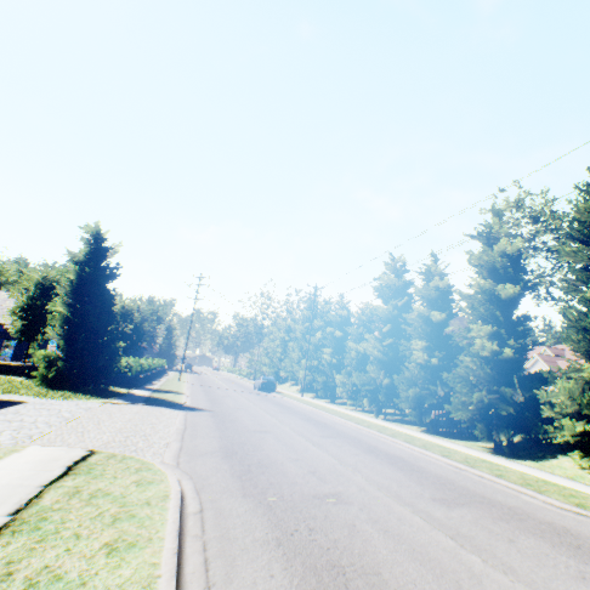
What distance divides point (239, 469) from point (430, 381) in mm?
15991

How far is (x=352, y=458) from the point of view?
12513mm

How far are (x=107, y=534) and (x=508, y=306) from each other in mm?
17887

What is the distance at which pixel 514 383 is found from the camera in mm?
16827

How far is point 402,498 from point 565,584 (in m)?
3.65

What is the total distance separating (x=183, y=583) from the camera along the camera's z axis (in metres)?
4.67

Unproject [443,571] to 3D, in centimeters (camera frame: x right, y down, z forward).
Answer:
(206, 376, 545)

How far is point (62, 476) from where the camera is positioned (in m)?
7.56

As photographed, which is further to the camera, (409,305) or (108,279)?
(409,305)

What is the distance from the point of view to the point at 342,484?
9269 mm

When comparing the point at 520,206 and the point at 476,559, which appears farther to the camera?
the point at 520,206

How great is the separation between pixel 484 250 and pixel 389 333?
38.7ft

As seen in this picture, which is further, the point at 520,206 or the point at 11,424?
the point at 520,206

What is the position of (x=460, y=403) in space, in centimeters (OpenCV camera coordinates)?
(828, 535, 1911)

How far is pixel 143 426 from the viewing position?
13.7 m

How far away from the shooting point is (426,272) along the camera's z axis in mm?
24852

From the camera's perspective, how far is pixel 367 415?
27374 millimetres

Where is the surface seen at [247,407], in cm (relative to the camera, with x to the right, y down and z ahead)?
(-281, 683, 2471)

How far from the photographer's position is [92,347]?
24.0 m

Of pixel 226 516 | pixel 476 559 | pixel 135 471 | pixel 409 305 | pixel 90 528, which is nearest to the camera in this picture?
pixel 90 528

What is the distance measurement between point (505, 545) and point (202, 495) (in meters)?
5.34

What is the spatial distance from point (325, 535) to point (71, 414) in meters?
12.1

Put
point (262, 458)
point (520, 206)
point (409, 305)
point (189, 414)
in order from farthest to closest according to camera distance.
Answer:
point (520, 206) > point (409, 305) > point (189, 414) > point (262, 458)
